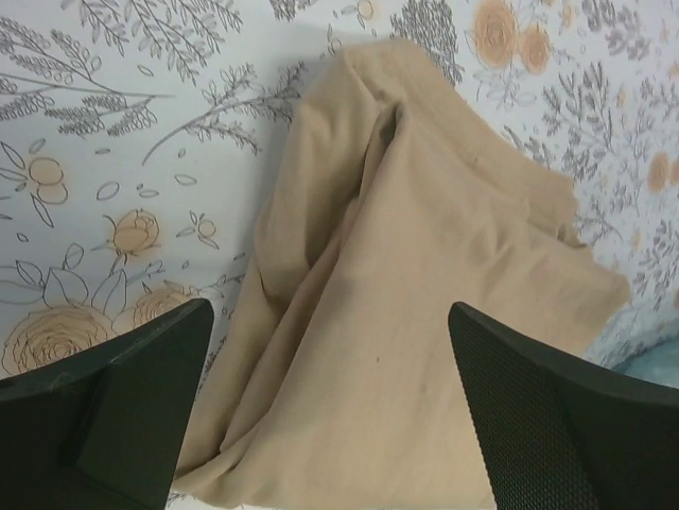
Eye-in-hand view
### Find the depth of the spot at pixel (375, 243). [centimeters] Roughly is fine.
18 centimeters.

### Find the depth of the spot at pixel (667, 226). [centimeters] Roughly is fine.
43 centimeters.

### Find the depth of the spot at pixel (41, 436). [centimeters] Roughly is fine.
6 centimeters.

### Find the depth of the spot at pixel (406, 319). [centimeters] Roughly is fine.
22 centimeters.

### Find the depth of the spot at pixel (375, 103). [centimeters] Roughly is fine.
18 centimeters.

### Find the depth of the spot at pixel (592, 221). [centimeters] Roughly is fine.
35 centimeters.

### Let me check the distance from the spot at pixel (329, 396) to the spot at pixel (406, 319). [centimeters] Roughly is fine.
6 centimeters.

### Where along the depth axis is the spot at pixel (329, 396), counting from the camera? [centimeters] Roughly is fine.
19 centimeters.

